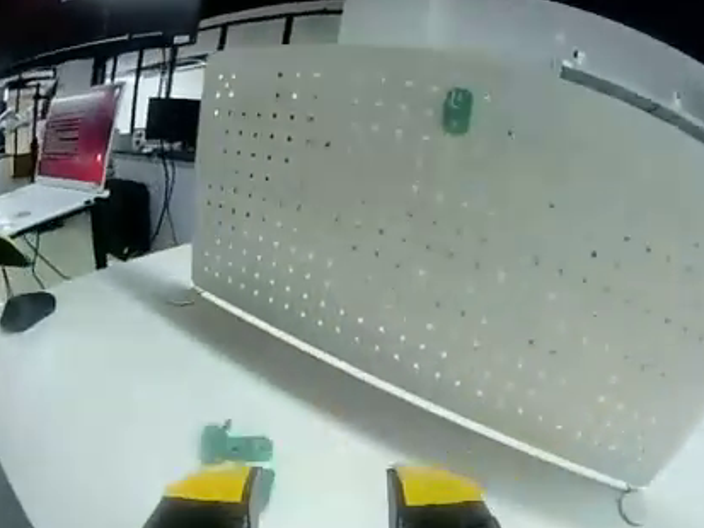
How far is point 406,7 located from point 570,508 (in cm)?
307.5

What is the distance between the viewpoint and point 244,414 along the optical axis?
327mm

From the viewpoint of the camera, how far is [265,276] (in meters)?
0.455

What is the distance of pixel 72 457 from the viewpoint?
0.212 metres

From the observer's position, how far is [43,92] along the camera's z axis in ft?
7.749

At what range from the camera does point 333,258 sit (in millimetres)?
399

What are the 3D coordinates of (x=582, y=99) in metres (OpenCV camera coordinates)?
(0.201, -0.146, 0.242)

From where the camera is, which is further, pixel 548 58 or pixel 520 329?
pixel 548 58

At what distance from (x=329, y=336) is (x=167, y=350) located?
7.95 inches

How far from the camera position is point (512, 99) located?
0.272 meters

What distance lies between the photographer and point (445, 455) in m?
0.323

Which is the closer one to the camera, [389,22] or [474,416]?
[474,416]

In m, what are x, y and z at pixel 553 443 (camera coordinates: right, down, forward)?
(0.230, 0.191, 0.320)

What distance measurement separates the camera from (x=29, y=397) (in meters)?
0.248

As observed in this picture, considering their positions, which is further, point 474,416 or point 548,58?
point 548,58

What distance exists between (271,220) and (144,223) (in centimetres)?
237.5

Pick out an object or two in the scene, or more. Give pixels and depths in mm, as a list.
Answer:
- laptop (67, 162): 617 mm

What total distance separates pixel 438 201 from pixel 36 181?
38.13 inches
